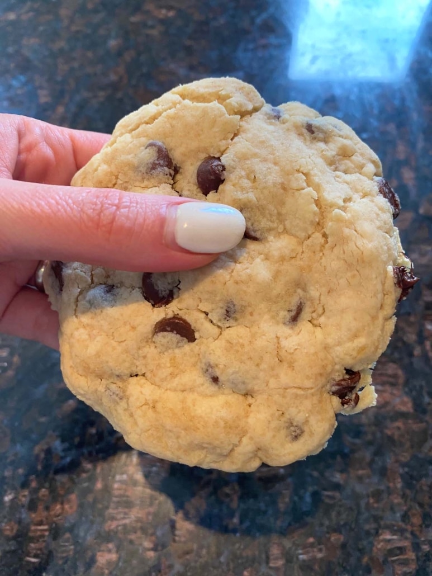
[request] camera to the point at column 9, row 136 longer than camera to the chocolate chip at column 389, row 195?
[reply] Yes
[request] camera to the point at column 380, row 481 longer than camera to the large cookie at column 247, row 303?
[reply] Yes
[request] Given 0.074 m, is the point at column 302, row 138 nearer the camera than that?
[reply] No
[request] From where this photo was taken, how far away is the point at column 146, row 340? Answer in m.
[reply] Approx. 0.157 m
